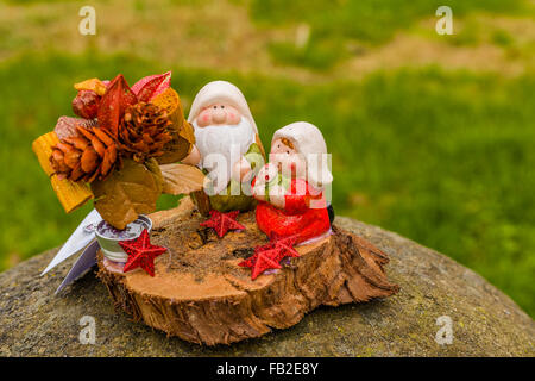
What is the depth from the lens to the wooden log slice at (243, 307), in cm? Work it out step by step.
Edge pixels: (98, 252), (364, 302)
Actual span across the view: about 19.1 cm
Span in pixels = sqrt((364 - 98)^2 + (302 - 252)^2) = 271 px
Focal length: about 740 px
Distance = focal length * actual span / span in pixels = 740 * 19.1 / 271 = 52.2 cm
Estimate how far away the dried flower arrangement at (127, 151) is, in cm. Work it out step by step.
Edge pixels: (42, 169), (180, 101)
Actual span across the view: about 10.0 cm
Span in pixels = sqrt((180 - 42)^2 + (169 - 101)^2) = 154 px
Distance = focal length * actual span / span in pixels = 740 * 10.0 / 154 = 48.1 cm
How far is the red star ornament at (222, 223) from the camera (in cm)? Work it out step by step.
Edge pixels: (200, 225), (243, 225)
Actual span across the view: about 3.3 cm
Span in pixels = 243 - 200 = 43 px
Distance = focal length * actual span / span in pixels = 740 * 3.3 / 43 = 56.8 cm
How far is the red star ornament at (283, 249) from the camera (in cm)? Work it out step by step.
Edge pixels: (271, 244), (297, 237)
Actual span across the view: about 1.9 cm
Span in pixels = sqrt((297 - 271)^2 + (244 - 237)^2) = 27 px
Distance = focal length * actual span / span in pixels = 740 * 1.9 / 27 = 52.1 cm
